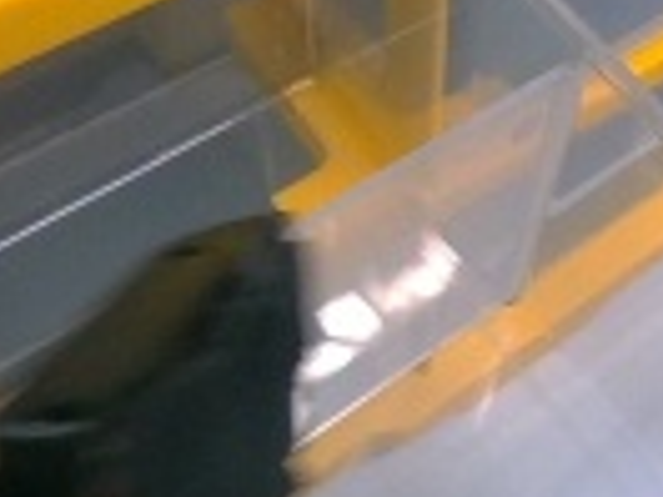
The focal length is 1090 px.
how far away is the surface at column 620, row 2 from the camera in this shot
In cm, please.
From where the picture was taken, the surface at column 620, row 2 is about 22.3 centimetres away.
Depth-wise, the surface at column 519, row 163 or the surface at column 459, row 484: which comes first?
For the surface at column 519, row 163 versus the surface at column 459, row 484, closer to the camera is the surface at column 519, row 163.
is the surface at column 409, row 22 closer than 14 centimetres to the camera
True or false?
False
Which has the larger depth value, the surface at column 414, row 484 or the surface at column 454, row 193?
Checking the surface at column 414, row 484 against the surface at column 454, row 193, the farther from the camera turns out to be the surface at column 414, row 484.
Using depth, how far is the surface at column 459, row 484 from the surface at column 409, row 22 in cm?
In the real scene, the surface at column 459, row 484 and the surface at column 409, row 22 are separated by 16.9 centimetres, point to point.
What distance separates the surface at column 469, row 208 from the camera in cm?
Seen from the camera, the surface at column 469, row 208 lies at a depth of 16.1 centimetres.
